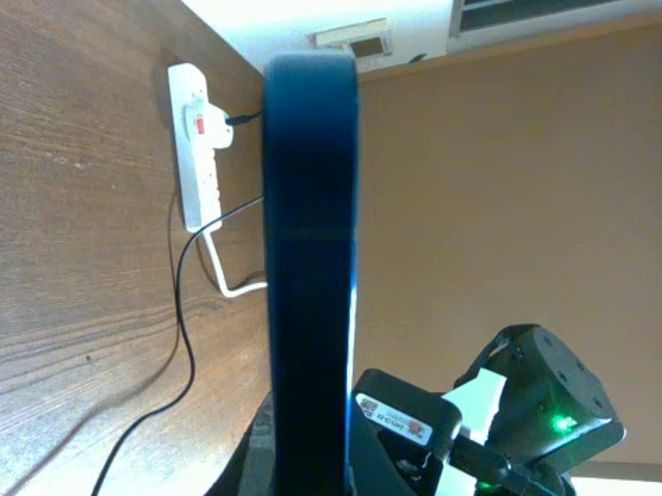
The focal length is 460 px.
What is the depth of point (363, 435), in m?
0.07
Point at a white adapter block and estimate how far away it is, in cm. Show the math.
Position in the image: (203, 131)
Edge pixels: (194, 66), (213, 219)
Size in the image = √((213 - 194)² + (219 - 66)²) = 154 px
Physical size ≈ 19.2 cm
Depth = focal length × physical size / size in the image = 460 × 19.2 / 154 = 57.4 cm
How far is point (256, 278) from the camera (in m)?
0.77
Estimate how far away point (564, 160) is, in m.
0.87
